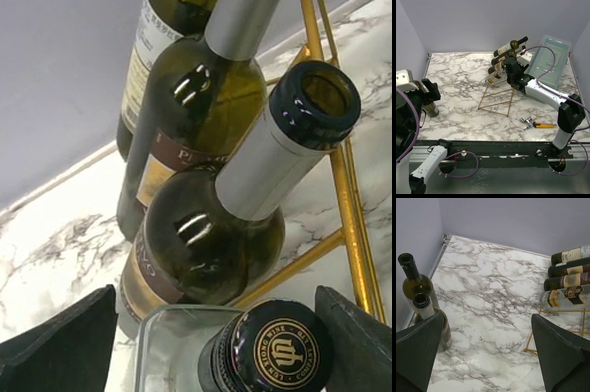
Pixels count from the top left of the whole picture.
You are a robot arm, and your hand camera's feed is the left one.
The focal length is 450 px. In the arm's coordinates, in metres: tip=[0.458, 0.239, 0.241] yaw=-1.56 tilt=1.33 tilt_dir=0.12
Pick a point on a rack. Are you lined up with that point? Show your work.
Rack: pixel (356, 239)
Spot straight below the gripper: (350, 381)
Offset right in the image ≈ 0.046 m
Offset up in the image ≈ 0.018 m
Image right, in the arm's axes = (cos(yaw), sin(yaw)) = (cos(-1.56), sin(-1.56)) = (0.011, -1.000)
Image up, in the arm's axes = (-sin(yaw), cos(yaw)) = (1.000, 0.011)
Move = offset right × image right + offset up × image up = 0.046 × (0.011, -1.000) + 0.018 × (1.000, 0.011) = (0.019, -0.046) m
Goal = tip + move = (0.458, 0.239) + (0.019, -0.046) = (0.477, 0.193) m
Distance to move = √(0.019² + (-0.046)²) = 0.050 m
Lined up (within 0.02 m)? 0.050 ≥ 0.02, so no
